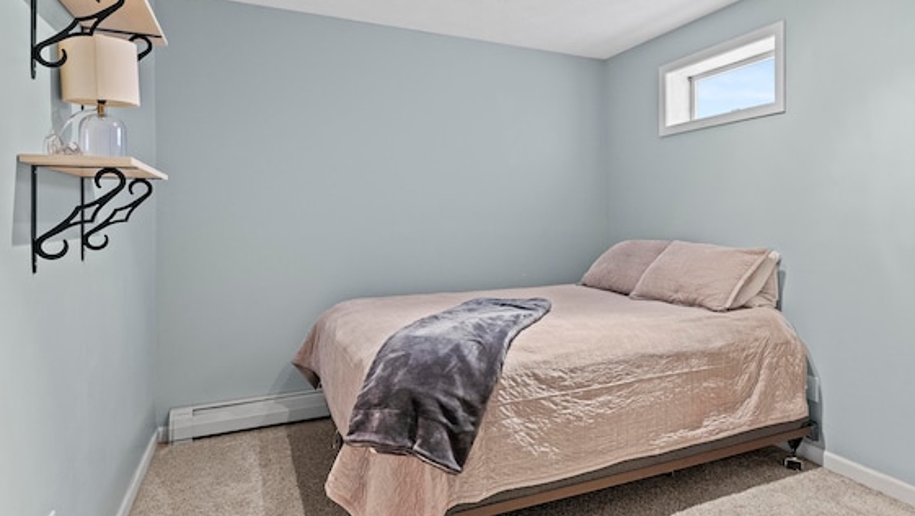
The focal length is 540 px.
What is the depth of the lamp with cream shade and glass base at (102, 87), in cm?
147.4
